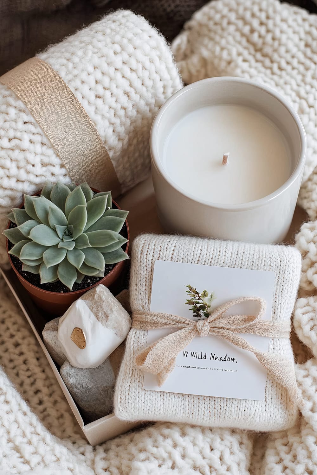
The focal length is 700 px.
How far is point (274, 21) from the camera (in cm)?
49.2
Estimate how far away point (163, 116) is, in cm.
43.7
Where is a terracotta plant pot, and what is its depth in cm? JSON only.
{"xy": [66, 297], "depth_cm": 43.1}
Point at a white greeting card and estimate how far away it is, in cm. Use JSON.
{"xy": [210, 351], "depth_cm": 42.4}
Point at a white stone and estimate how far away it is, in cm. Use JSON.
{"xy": [93, 327], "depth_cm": 42.0}
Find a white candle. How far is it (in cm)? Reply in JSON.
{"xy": [245, 171], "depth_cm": 44.3}
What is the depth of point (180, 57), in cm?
53.0
